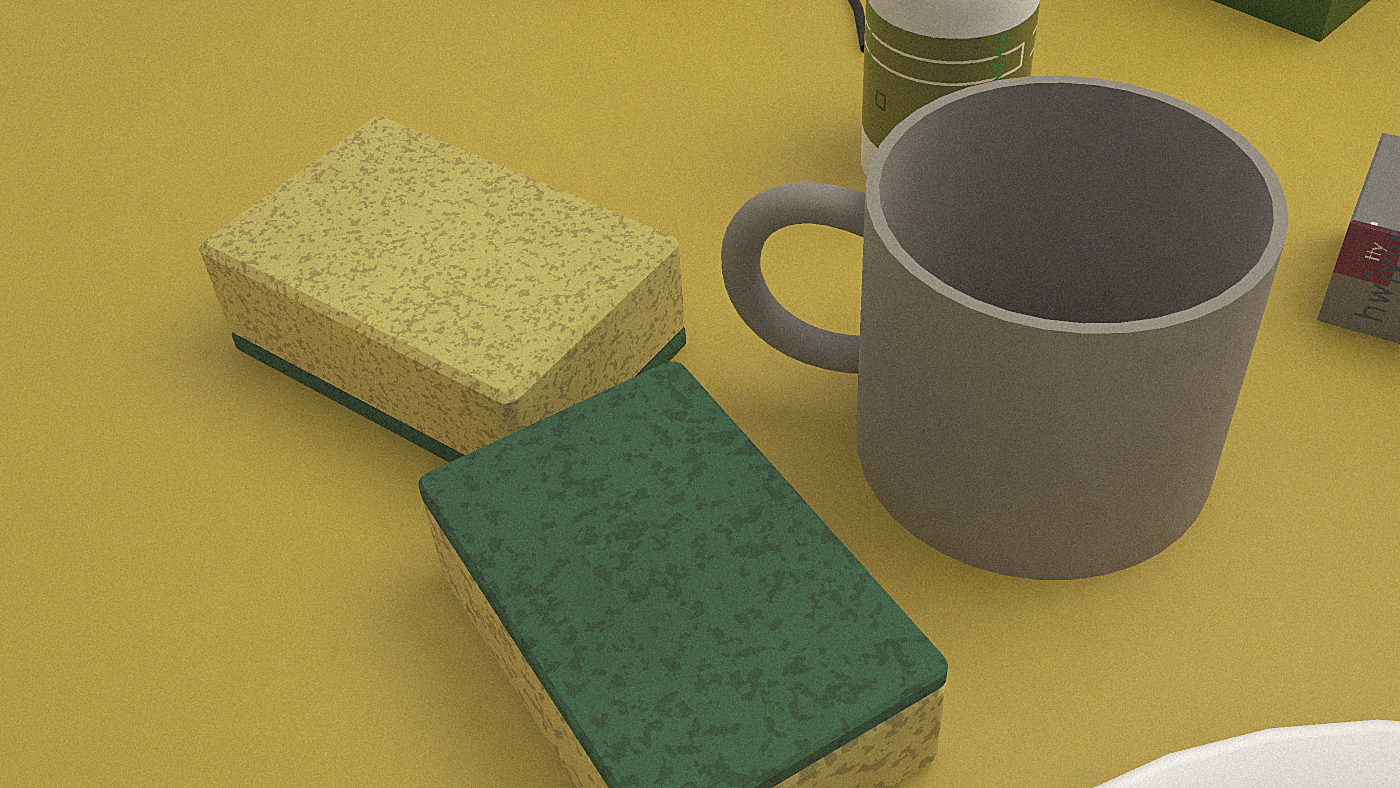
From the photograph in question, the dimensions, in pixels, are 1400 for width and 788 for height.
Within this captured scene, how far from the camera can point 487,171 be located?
0.414 metres

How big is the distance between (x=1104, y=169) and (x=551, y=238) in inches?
5.59

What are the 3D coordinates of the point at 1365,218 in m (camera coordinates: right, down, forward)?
(0.172, -0.045, 0.386)

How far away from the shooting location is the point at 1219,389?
1.061 feet

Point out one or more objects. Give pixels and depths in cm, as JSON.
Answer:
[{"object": "sponge", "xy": [444, 289], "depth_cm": 38.0}]

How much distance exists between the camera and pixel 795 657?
300 mm

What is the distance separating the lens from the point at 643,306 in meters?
0.387

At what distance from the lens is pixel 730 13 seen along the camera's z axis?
53.6cm

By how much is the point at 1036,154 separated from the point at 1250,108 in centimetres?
14.7

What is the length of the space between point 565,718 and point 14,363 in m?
0.224

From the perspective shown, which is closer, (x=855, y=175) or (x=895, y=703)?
(x=895, y=703)

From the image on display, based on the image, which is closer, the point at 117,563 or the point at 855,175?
the point at 117,563

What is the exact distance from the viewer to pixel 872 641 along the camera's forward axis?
30.2 centimetres

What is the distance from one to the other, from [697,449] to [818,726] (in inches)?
3.04

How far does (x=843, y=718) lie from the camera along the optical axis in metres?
0.290

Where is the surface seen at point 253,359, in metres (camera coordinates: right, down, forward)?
(-0.126, -0.010, 0.422)

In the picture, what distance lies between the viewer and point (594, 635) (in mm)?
307

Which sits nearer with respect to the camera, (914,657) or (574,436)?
(914,657)
